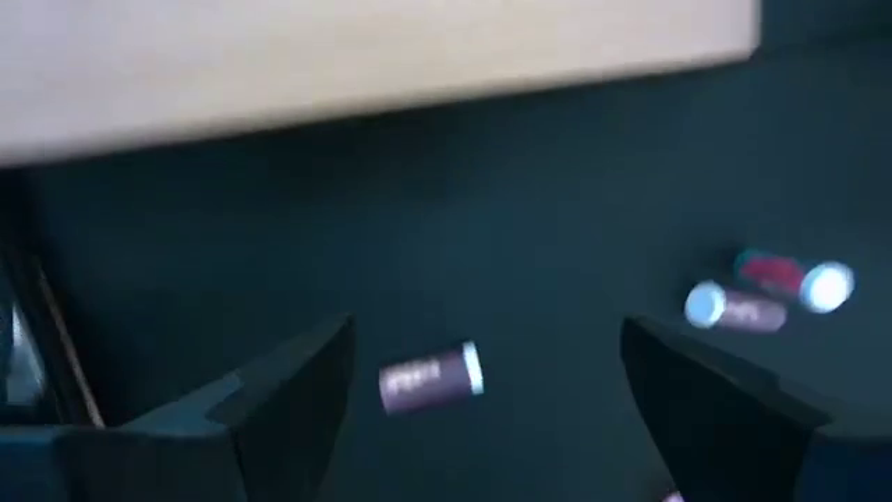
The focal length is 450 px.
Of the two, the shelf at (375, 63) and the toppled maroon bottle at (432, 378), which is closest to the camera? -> the shelf
